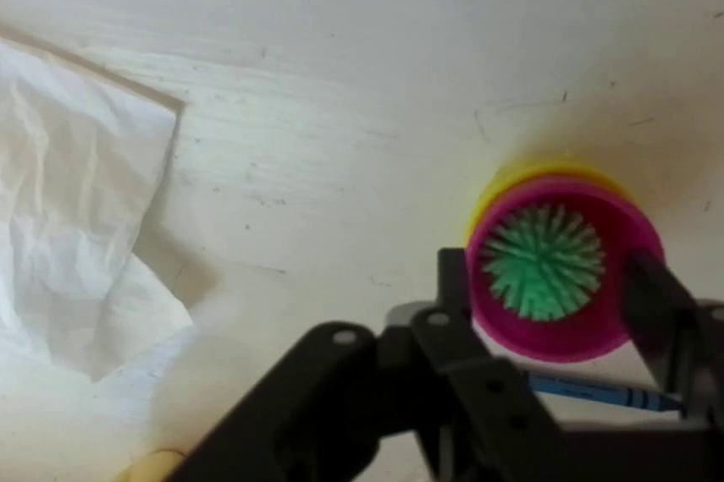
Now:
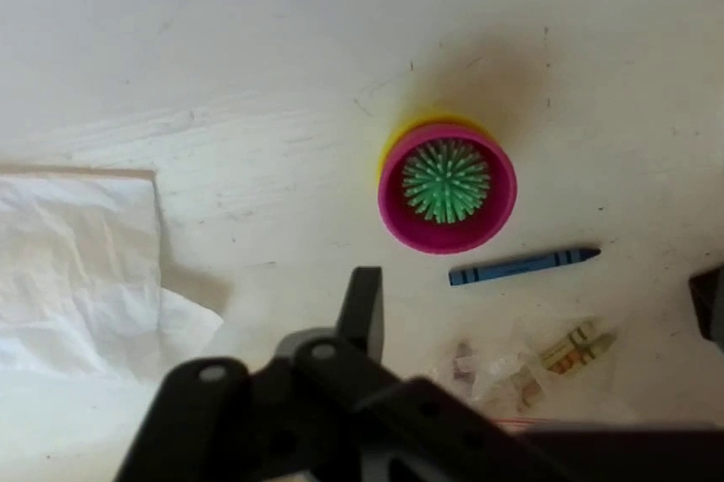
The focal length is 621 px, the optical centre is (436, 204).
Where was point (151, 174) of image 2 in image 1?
[179, 105]
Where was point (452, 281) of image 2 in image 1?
hidden
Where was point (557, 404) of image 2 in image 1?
out of view
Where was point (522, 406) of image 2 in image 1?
out of view
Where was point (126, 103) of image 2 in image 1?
[186, 3]
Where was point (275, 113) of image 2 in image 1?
[369, 90]
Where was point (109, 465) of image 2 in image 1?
out of view
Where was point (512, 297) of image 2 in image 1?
hidden
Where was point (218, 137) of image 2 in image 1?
[283, 91]
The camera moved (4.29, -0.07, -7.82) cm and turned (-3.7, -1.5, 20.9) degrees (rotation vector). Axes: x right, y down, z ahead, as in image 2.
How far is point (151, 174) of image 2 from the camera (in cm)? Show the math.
In image 1: (179, 105)
Lens distortion: small
Corrected for the turn = (179, 105) rotated by (3.7, 1.5, -20.9) degrees = (170, 161)
Shift in x = 170 − 151 = 19 px
Pixels from centre = 170 − 436 = -266 px
Depth = (focal length × move right − pixels from centre × move ahead) / shift = (621 × 4.29 − (-266) × (-7.82)) / 19 = (2664.09 − 2080.12) / 19 = 583.97 / 19 = 30.7 cm
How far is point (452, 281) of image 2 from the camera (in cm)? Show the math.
In image 1: hidden, so can't triangulate
Depth ≈ 34.2 cm
